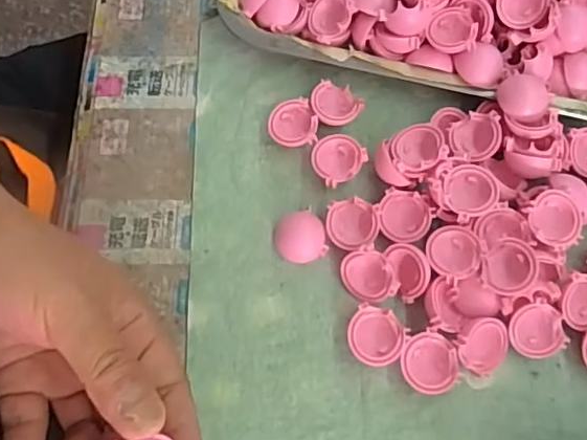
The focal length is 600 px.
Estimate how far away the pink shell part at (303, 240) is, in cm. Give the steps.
Edges: (301, 209), (301, 265)
True size: about 3.2 cm
Apparent size = 265 - 209 = 56 px
Distance from the camera = focal length * true size / apparent size = 600 * 3.2 / 56 = 34.3 cm
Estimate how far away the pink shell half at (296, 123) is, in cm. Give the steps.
Edges: (267, 122), (319, 122)
True size: about 3.1 cm
Apparent size = 319 - 267 = 52 px
Distance from the camera = focal length * true size / apparent size = 600 * 3.1 / 52 = 35.8 cm
